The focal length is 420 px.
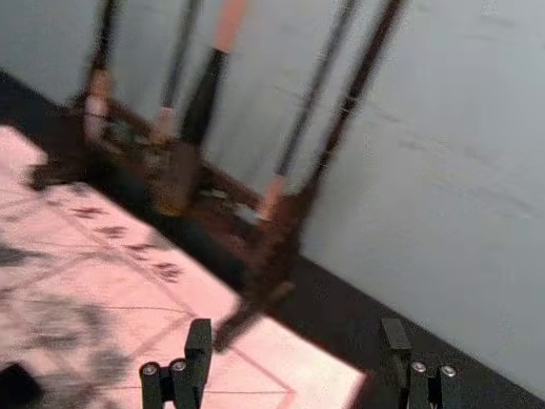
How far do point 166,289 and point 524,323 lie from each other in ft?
1.069

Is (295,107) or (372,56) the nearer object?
(372,56)

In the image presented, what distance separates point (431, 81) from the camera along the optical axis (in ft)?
1.188

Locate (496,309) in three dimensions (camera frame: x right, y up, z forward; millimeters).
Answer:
(211, -99, 387)

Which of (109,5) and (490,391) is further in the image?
(490,391)

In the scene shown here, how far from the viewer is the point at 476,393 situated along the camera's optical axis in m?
0.366

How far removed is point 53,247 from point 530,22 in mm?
429

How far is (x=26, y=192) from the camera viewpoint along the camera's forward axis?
403mm

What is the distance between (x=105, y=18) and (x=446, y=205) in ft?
1.123

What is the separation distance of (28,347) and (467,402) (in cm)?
34.7

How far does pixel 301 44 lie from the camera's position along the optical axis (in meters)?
0.410

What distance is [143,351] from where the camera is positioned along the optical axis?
11.61 inches

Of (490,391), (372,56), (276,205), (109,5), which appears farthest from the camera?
(490,391)

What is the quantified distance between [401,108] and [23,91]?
20.58 inches

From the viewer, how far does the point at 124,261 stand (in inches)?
14.42

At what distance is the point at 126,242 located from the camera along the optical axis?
1.272ft

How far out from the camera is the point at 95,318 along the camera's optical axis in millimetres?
306

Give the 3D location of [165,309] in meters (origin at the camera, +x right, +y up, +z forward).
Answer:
(-0.086, -0.085, 0.335)

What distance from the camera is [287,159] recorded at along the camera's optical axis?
0.959 ft

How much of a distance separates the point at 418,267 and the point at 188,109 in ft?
0.879

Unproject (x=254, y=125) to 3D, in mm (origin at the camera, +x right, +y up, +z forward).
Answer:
(-20, 88, 459)

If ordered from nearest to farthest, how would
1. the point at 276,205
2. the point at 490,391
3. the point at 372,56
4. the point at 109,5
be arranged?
the point at 372,56 → the point at 276,205 → the point at 109,5 → the point at 490,391

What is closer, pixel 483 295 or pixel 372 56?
pixel 372 56
